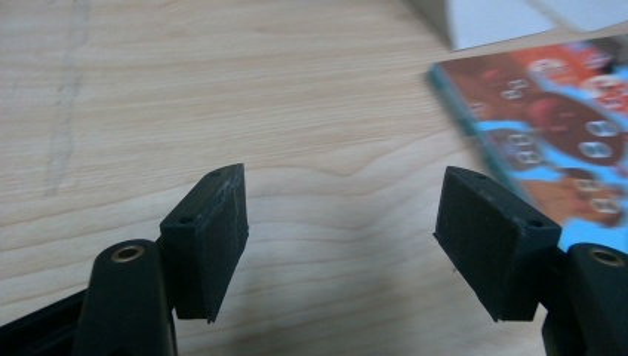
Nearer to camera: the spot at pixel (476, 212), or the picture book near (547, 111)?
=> I'd say the spot at pixel (476, 212).
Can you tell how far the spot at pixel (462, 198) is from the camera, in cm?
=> The depth is 8.8 centimeters.
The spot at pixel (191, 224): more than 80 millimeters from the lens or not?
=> no
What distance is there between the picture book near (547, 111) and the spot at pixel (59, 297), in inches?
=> The distance is about 8.6 inches.
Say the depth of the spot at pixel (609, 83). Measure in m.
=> It's about 0.166 meters away.
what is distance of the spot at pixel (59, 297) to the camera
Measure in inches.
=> I'd say 4.3 inches.
